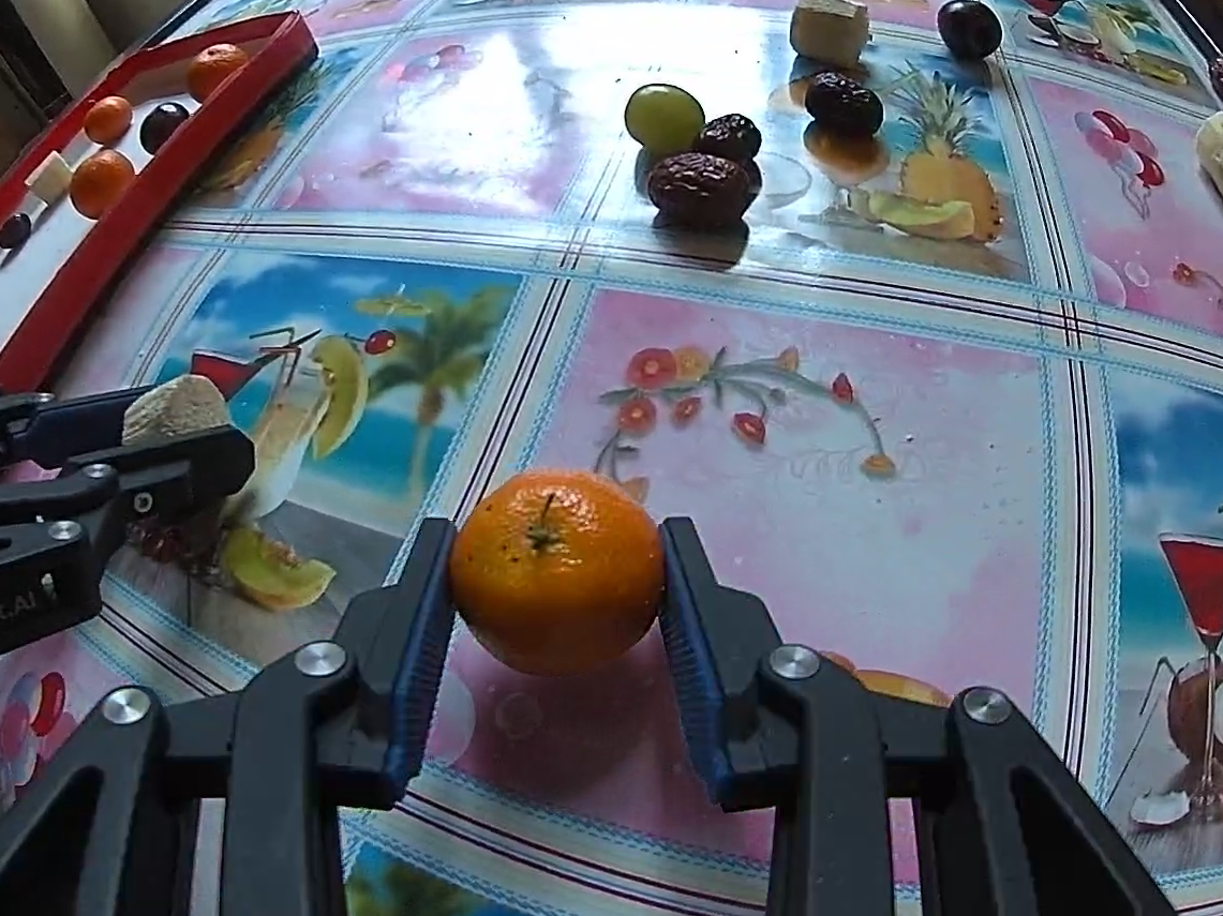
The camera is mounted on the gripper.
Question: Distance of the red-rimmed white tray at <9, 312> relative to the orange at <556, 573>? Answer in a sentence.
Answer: A string stretched from the orange at <556, 573> to the red-rimmed white tray at <9, 312> would measure 34.6 centimetres.

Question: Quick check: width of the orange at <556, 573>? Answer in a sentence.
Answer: The orange at <556, 573> is roughly 3.4 centimetres across.

